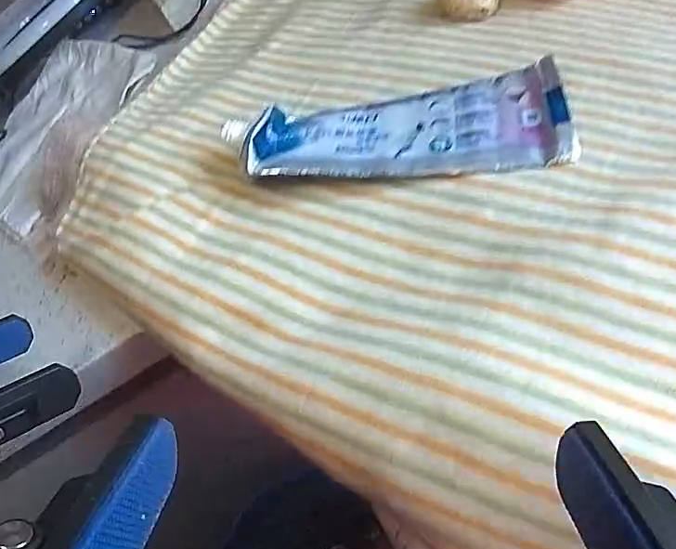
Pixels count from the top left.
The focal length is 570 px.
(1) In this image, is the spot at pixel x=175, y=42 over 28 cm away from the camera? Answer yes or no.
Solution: yes
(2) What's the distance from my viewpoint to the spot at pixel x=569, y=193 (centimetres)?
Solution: Roughly 21.6 cm.
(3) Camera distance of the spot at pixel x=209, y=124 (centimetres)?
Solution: About 31.4 cm.
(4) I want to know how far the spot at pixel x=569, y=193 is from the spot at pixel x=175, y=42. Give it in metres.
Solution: Around 0.337 m.
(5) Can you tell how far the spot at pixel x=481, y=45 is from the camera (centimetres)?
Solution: 27.8 cm from the camera.
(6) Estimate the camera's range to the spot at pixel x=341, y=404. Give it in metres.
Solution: Close to 0.198 m.
